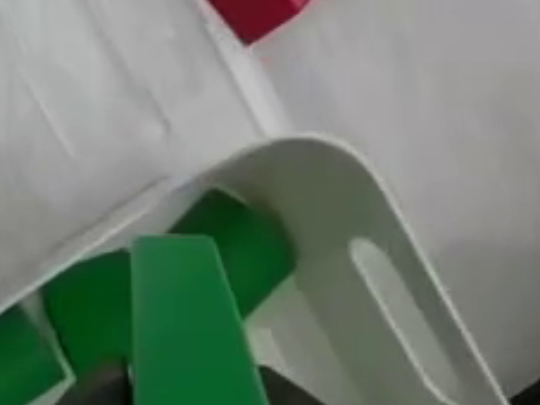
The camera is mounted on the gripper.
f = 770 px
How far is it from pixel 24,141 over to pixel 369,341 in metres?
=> 0.125 m
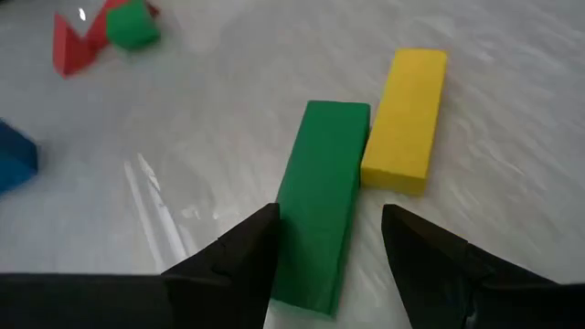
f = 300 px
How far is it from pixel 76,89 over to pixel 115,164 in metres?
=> 0.093 m
